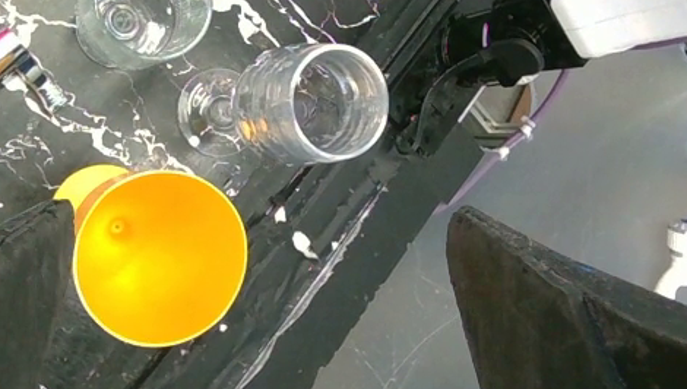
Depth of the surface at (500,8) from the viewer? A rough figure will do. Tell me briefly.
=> Approximately 465 millimeters.
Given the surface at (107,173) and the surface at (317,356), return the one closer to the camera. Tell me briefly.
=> The surface at (107,173) is closest.
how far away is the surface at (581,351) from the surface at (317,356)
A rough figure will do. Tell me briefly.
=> Roughly 454 millimeters in a straight line.
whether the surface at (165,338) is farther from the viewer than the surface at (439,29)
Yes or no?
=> No.
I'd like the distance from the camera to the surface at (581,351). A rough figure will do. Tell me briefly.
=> Roughly 93 millimeters.
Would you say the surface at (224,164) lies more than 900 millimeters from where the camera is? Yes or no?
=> No.
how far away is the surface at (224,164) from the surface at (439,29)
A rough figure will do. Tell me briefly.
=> Looks like 232 millimeters.
